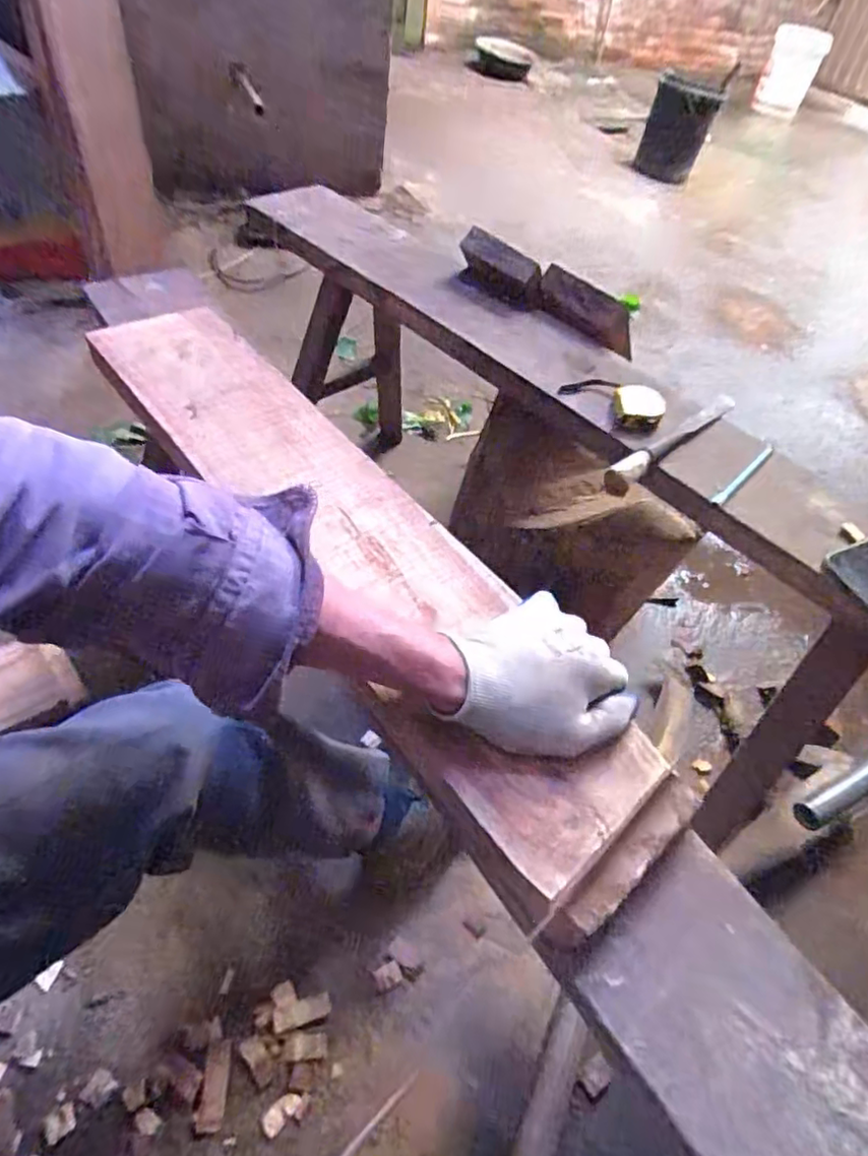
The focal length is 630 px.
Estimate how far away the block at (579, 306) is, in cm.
84.3
